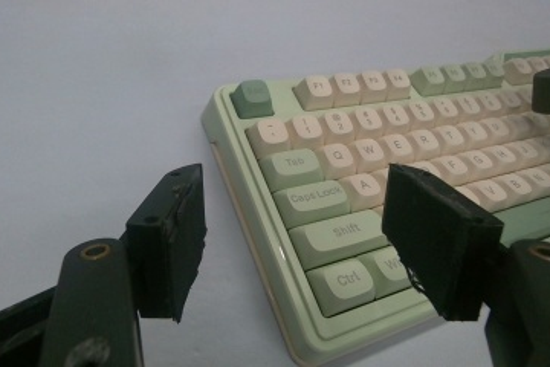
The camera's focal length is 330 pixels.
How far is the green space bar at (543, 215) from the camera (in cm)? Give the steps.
Real size ≈ 1.8 cm
Edge pixels: (539, 201), (549, 236)
Size in pixels = √((549 − 539)² + (236 − 201)²) = 36 px
Depth = focal length × real size ÷ size in pixels = 330 × 1.8 ÷ 36 = 16.5 cm
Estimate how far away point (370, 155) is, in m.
0.17
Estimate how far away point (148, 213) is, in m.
0.07
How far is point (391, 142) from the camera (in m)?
0.17
